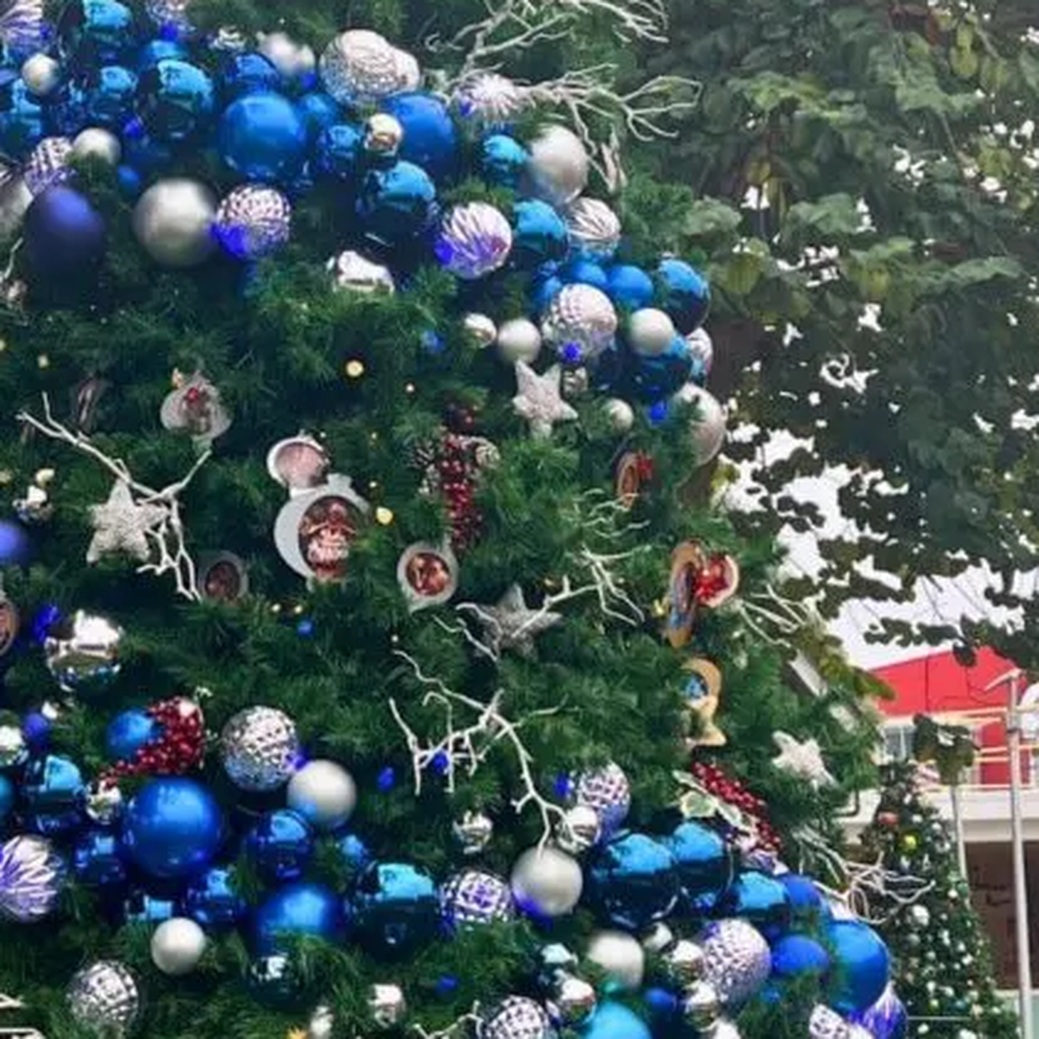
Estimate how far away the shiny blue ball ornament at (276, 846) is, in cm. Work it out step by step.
Endpoints: (281, 808), (281, 883)
True size: about 12.8 cm
Size in pixels = 883 - 808 = 75 px
Focal length: about 2400 px
Depth = focal length * true size / size in pixels = 2400 * 12.8 / 75 = 409.6 cm
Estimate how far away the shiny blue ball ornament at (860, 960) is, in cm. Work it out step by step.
Endpoints: (847, 918), (860, 1014)
True size: about 19.4 cm
Size in pixels = sqrt((860 - 847)^2 + (1014 - 918)^2) = 97 px
Depth = focal length * true size / size in pixels = 2400 * 19.4 / 97 = 480.0 cm
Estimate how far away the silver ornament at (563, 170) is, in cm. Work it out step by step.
Endpoints: (558, 126), (558, 204)
True size: about 16.1 cm
Size in pixels = 204 - 126 = 78 px
Depth = focal length * true size / size in pixels = 2400 * 16.1 / 78 = 495.4 cm
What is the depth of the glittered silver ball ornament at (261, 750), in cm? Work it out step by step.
Endpoints: (260, 706), (260, 795)
True size: about 15.6 cm
Size in pixels = 795 - 706 = 89 px
Depth = focal length * true size / size in pixels = 2400 * 15.6 / 89 = 420.7 cm
